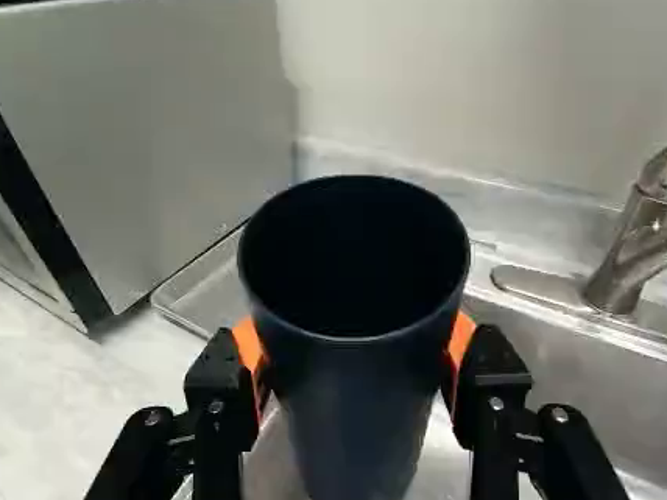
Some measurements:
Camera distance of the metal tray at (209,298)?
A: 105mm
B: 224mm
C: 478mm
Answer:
C: 478mm
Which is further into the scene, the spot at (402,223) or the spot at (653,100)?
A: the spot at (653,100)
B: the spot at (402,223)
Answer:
A: the spot at (653,100)
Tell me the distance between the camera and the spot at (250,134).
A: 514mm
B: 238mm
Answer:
A: 514mm
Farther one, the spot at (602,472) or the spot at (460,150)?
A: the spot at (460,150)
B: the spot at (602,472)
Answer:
A: the spot at (460,150)
